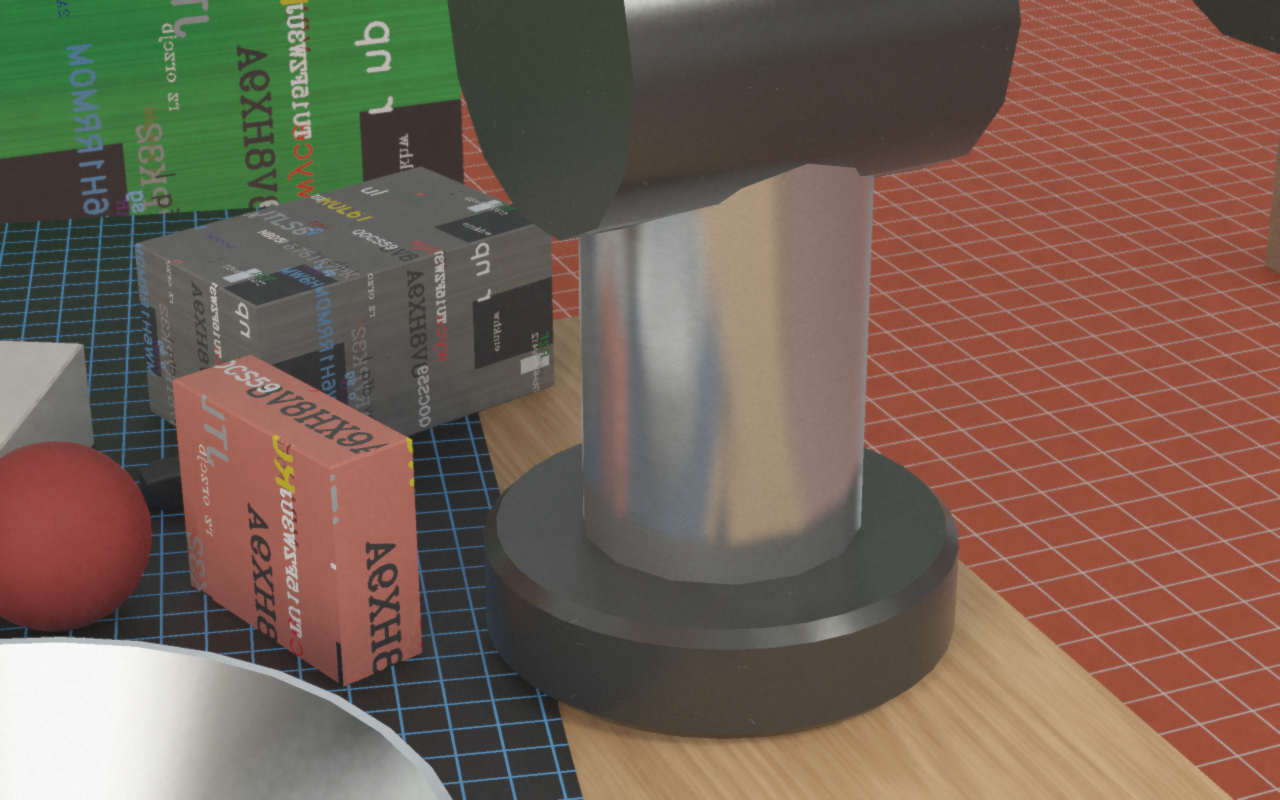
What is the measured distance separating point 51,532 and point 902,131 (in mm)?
269

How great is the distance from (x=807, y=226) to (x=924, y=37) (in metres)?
0.06

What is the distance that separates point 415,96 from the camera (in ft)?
3.93

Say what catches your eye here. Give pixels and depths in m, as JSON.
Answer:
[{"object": "box", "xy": [300, 516], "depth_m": 0.694}]

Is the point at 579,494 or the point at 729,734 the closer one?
the point at 729,734

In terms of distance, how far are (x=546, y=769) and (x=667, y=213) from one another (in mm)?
156

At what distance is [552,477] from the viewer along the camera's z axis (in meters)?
0.75

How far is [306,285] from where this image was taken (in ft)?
2.66

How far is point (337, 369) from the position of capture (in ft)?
2.71

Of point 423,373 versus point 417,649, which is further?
point 423,373

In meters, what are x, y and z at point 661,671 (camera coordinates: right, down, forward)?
(0.006, 0.074, 0.668)

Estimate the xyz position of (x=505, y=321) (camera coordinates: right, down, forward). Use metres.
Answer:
(-0.048, -0.028, 0.869)

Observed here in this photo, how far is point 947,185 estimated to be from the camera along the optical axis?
114.16 inches

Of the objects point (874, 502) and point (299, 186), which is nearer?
point (874, 502)

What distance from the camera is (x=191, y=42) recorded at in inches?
45.03

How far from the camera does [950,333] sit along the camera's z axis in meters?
2.49

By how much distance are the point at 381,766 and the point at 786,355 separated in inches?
6.27

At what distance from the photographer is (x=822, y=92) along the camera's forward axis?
62.1 cm
